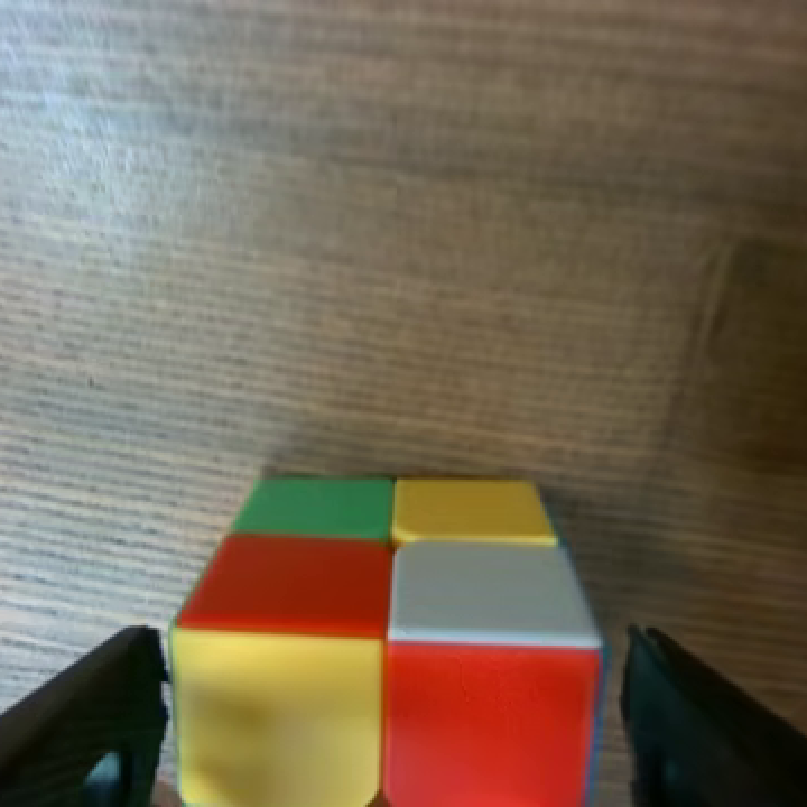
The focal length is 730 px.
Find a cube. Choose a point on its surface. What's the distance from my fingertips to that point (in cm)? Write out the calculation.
Where the fingertips would meet: pixel (391, 662), depth ≈ 9.5 cm
Cube: pixel (494, 637), depth ≈ 8.1 cm
Ahead = object depth − fingertip depth = 8.1 − 9.5 = -1.4 cm
Right of the fingertips ≈ 1.2 cm
Down from the fingertips ≈ -0.8 cm
Distance = √(ahead² + right² + down²) = √((-1.4)² + 1.2² + (-0.8)²) = 2.0 cm
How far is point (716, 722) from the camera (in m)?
0.068
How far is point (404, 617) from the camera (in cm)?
8.3
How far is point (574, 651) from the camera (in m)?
0.080
